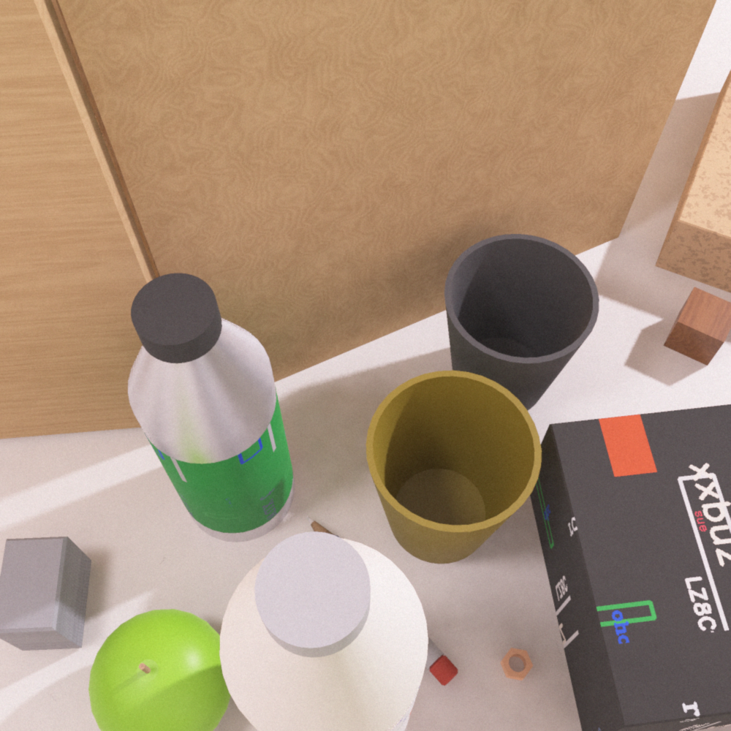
Q: Give me the range from the camera to the spot at pixel (656, 164).
A. 0.348 metres
B. 0.214 metres
C. 0.567 metres
D. 0.131 metres
A: C
Q: So how far is the bottle at pixel (210, 410) from the nut at pixel (523, 657)?
A. 0.358 metres
B. 0.200 metres
A: B
Q: I'd like the distance from the camera to the bottle at pixel (210, 410).
A. 0.327 metres
B. 0.098 metres
C. 0.179 metres
A: A
Q: The spot at pixel (65, 309) and the spot at pixel (533, 495): how much farther off is the second one?
A. 0.030 metres
B. 0.080 metres
C. 0.131 metres
D. 0.048 metres
A: B
Q: At what distance from the camera does the block at pixel (43, 593) appear?
A. 1.043 metres
B. 0.390 metres
C. 0.638 metres
D. 1.706 metres
A: B
